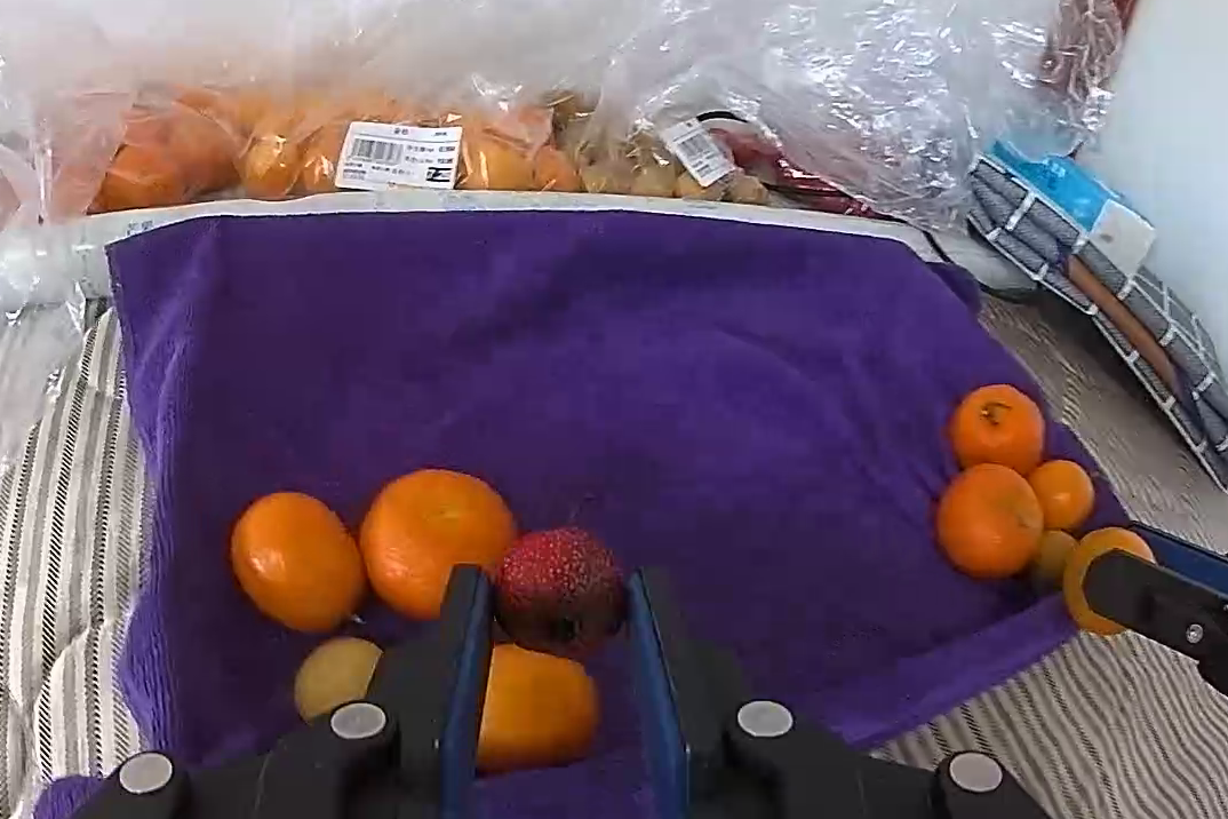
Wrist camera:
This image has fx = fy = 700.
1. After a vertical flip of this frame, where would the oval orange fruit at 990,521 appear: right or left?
right
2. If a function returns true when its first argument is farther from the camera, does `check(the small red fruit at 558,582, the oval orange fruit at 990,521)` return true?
no
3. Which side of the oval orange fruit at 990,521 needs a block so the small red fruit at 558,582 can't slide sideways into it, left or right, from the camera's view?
left
